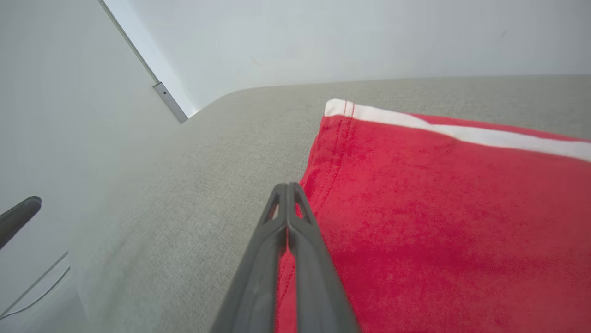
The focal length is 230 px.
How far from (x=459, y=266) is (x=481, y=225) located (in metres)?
0.039

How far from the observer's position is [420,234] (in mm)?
168

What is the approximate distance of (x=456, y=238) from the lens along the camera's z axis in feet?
0.527

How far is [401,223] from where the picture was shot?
0.573 ft

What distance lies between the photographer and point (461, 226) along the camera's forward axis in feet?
0.542

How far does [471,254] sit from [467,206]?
0.129ft

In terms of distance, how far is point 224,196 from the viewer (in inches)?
9.85

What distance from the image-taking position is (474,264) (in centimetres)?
14.6

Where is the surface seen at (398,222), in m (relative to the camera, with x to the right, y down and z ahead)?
(0.080, 0.030, 0.175)

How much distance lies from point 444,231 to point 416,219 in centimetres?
2.1

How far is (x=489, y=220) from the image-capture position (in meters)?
0.161

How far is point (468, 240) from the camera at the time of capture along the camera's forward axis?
15.8 centimetres

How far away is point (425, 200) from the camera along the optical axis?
0.180 metres

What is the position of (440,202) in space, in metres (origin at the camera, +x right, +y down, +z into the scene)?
(0.115, 0.014, 0.178)

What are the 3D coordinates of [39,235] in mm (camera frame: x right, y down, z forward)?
(-699, 140, 588)

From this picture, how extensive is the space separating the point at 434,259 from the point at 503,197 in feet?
0.242
